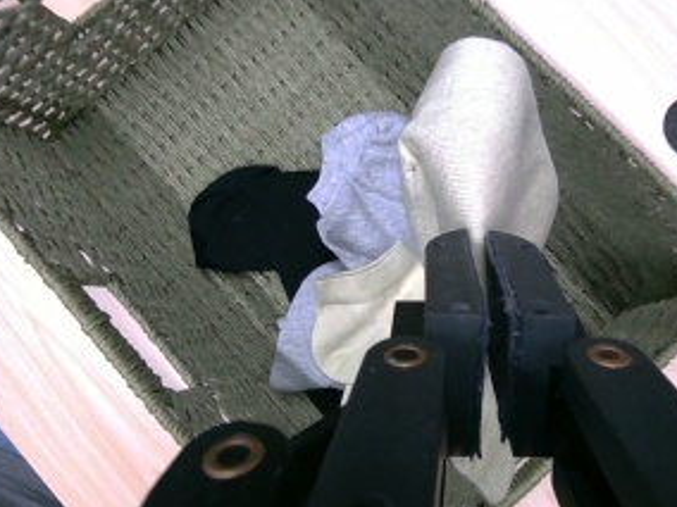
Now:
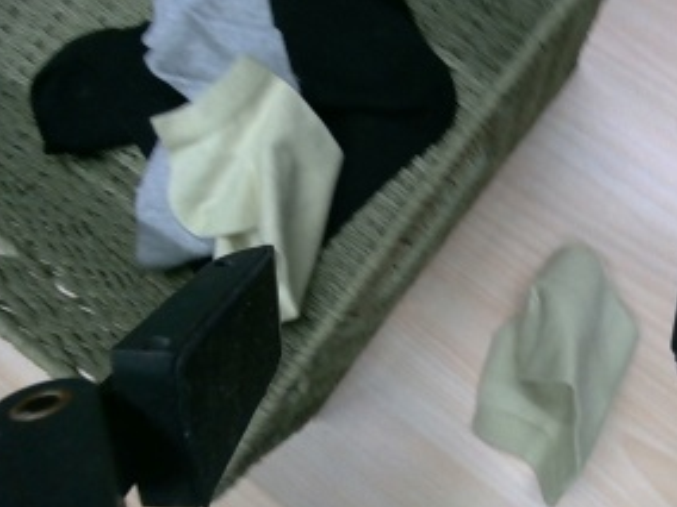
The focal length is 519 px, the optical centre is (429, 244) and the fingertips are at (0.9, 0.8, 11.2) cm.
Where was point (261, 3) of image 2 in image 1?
[405, 178]
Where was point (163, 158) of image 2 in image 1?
[310, 304]
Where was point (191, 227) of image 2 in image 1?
[325, 368]
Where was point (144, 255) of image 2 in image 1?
[275, 379]
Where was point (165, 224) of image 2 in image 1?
[299, 357]
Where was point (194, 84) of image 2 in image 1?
[354, 257]
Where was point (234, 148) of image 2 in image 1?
[377, 315]
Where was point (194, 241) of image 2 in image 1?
[322, 378]
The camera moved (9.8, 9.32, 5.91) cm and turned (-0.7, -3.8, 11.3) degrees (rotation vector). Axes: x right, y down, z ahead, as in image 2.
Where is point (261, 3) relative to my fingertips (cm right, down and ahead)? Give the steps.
Match in image 1: (405, 178)
Lens distortion: small
Without the rotation = (405, 178) rotated by (0.7, 3.8, -11.3) degrees = (426, 174)
Disparity in y = 174 − 3 = 171 px
Pixels from centre = 174 − 244 = -70 px
Depth = (focal length × move down − pixels from centre × move ahead) ÷ disparity = (519 × 9.32 − (-70) × 5.91) ÷ 171 = (4837.08 − (-413.7)) ÷ 171 = 5250.78 ÷ 171 = 30.7 cm
Right of the camera ≈ -10.0 cm
Down from the camera ≈ -14.4 cm
From the fingertips = (right, down, depth) − fingertips = (-10.0, -14.4, 30.7) − (0.9, 0.8, 11.2) = (-10.9, -15.2, 19.5) cm
Is that point where the fingertips would close? no
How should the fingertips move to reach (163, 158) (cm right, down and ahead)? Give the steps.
Match in image 1: (310, 304)
Lens distortion: small
Without the rotation = (310, 304) rotated by (0.7, 3.8, -11.3) degrees = (359, 315)
Disparity in x = 359 − 163 = 196 px
Pixels from centre = 359 − 429 = -70 px
Depth = (focal length × move right − pixels from centre × move ahead) ÷ disparity = (519 × 9.8 − (-70) × 5.91) ÷ 196 = (5086.2 − (-413.7)) ÷ 196 = 5499.9 ÷ 196 = 28.1 cm
Right of the camera = (x − centre x) × depth ÷ focal length = (163 − 429) × 28.1 ÷ 519 = -14.4 cm
Down from the camera = (y − centre y) × depth ÷ focal length = (158 − 244) × 28.1 ÷ 519 = -4.7 cm
From the fingertips = (right, down, depth) − fingertips = (-14.4, -4.7, 28.1) − (0.9, 0.8, 11.2) = (-15.3, -5.5, 16.9) cm
Is that point where the fingertips would close? no
